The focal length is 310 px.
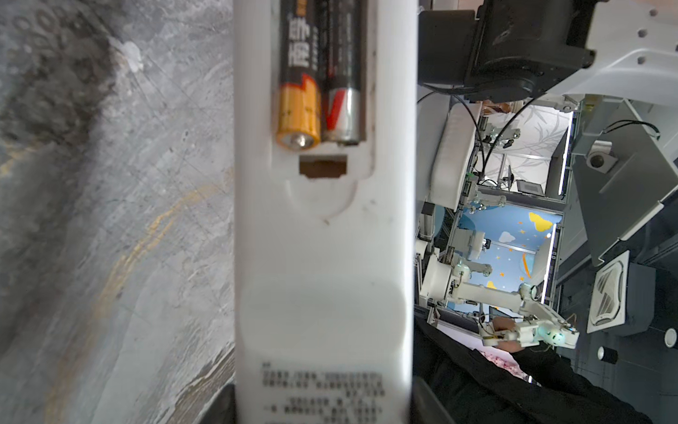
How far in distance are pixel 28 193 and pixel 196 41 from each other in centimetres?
7.1

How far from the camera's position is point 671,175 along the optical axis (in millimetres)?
553

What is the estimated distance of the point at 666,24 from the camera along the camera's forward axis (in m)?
0.254

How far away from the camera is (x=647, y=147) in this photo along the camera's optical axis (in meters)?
0.637

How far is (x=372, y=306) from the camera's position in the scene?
79mm

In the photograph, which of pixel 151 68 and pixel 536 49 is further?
pixel 536 49

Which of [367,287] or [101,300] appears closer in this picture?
[367,287]

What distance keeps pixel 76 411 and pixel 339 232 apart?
0.352 ft

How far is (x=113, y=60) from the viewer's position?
0.294 feet

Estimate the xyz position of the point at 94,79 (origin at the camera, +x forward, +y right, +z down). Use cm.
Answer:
(8.6, -7.0, -3.5)

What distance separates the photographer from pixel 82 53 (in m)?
0.082

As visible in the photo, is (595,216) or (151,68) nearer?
(151,68)

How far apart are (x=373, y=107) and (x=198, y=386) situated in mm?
154

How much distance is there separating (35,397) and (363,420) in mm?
97

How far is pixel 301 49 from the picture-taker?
7.5 cm

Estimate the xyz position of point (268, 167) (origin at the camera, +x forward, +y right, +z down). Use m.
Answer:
(0.076, -0.018, -0.010)

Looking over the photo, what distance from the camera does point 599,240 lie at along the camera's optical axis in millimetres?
658

